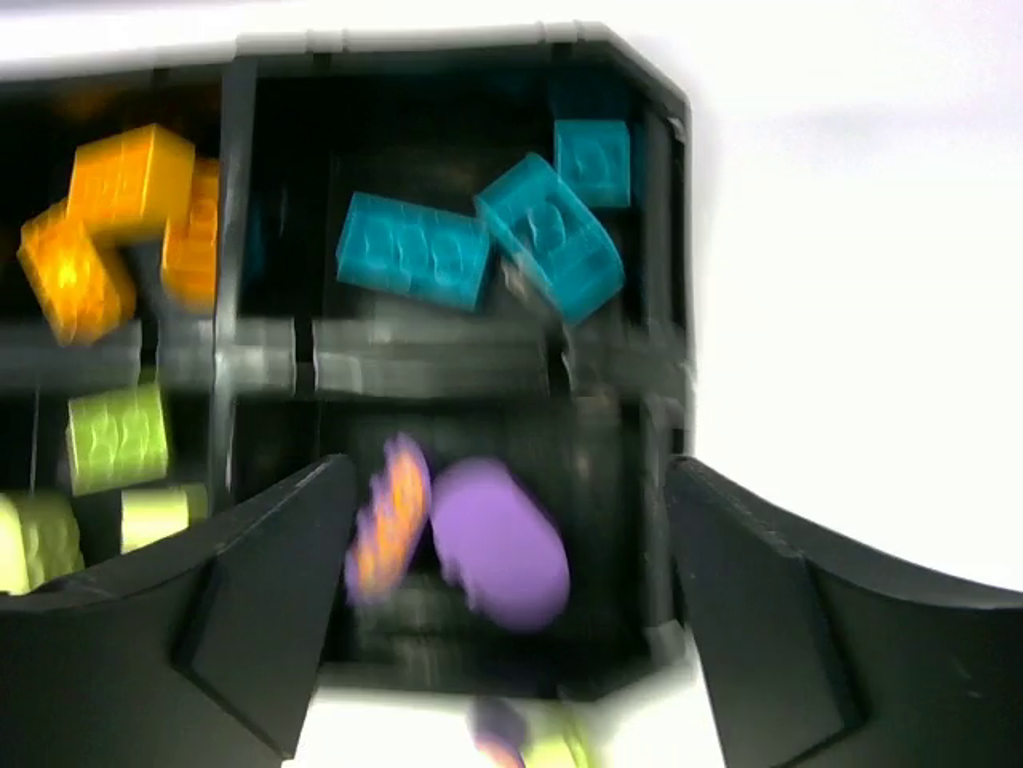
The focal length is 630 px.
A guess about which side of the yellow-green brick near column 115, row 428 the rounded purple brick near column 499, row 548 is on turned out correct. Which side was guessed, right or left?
right
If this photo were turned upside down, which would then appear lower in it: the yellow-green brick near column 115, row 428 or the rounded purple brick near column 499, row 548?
the yellow-green brick
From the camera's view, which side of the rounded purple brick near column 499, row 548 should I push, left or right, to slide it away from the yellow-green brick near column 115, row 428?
left
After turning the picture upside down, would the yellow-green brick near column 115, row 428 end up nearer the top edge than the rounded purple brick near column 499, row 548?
no
